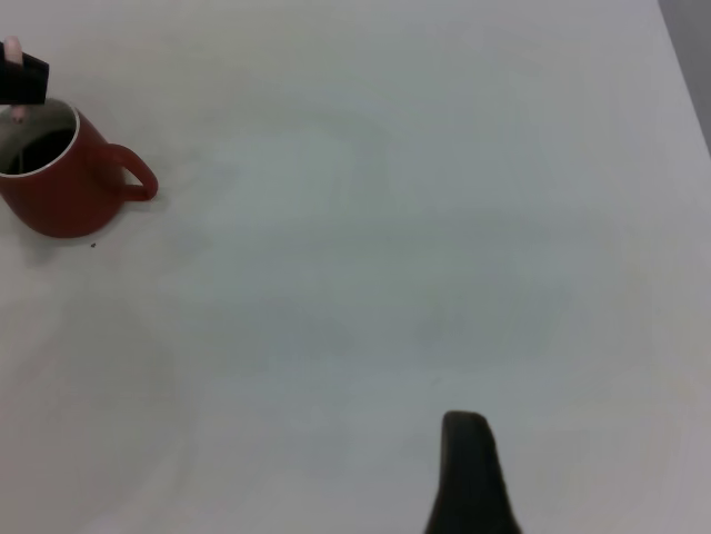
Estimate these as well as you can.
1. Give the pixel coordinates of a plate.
can't see any plate
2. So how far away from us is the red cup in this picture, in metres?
approximately 0.54 metres
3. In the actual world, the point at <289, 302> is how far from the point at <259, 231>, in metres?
approximately 0.08 metres
